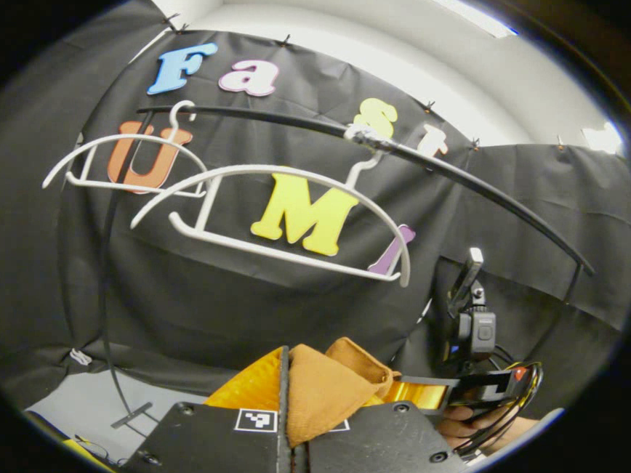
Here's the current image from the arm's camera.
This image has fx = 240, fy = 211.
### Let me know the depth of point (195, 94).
64.9 centimeters.

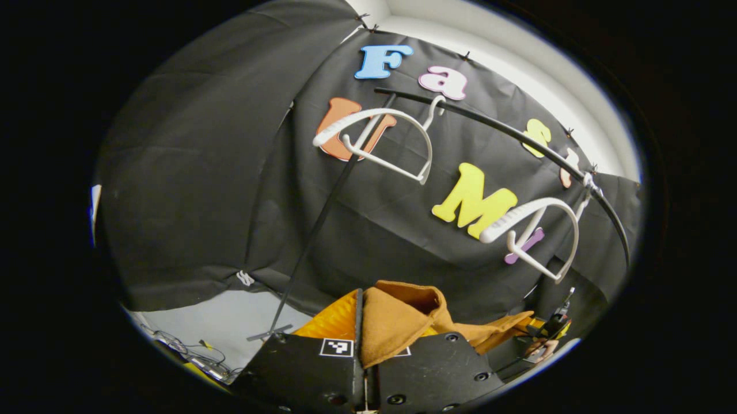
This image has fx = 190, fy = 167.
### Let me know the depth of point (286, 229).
94.2 centimeters.

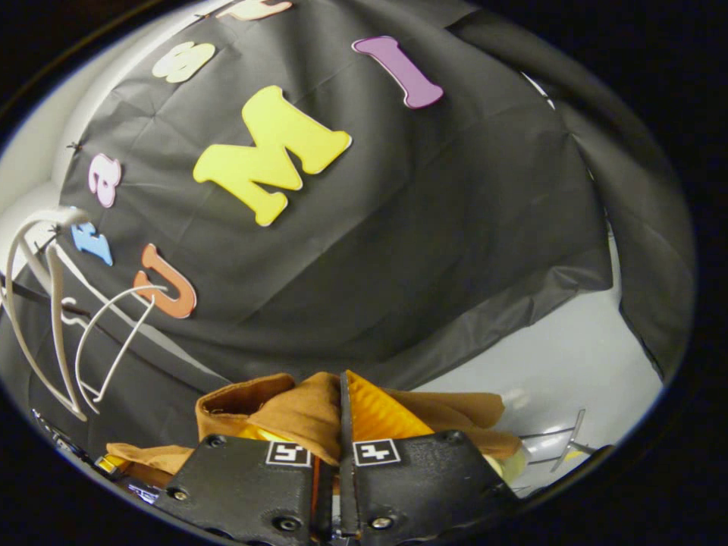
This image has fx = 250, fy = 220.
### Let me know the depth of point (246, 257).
65.7 centimeters.

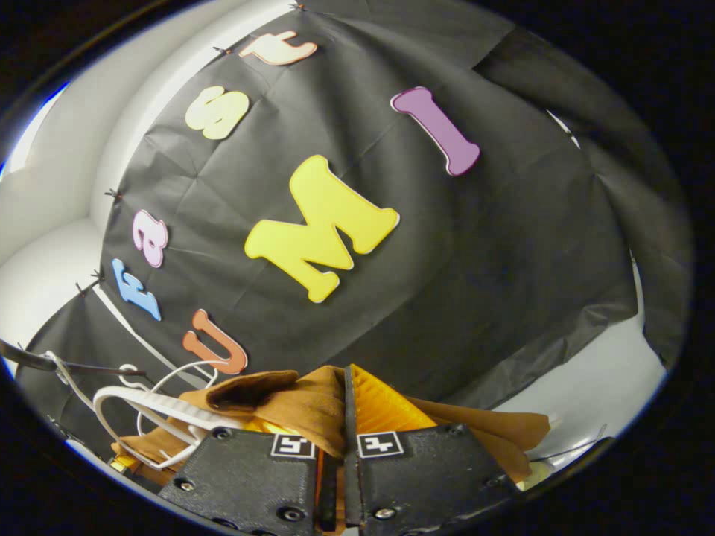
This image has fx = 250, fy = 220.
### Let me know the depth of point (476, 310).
71.7 centimeters.

